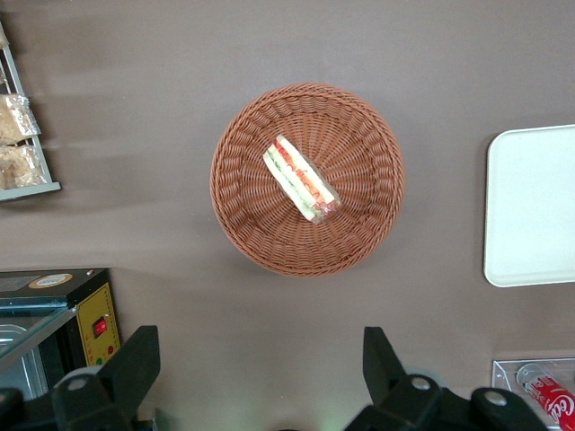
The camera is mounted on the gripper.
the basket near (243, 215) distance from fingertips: 42 cm
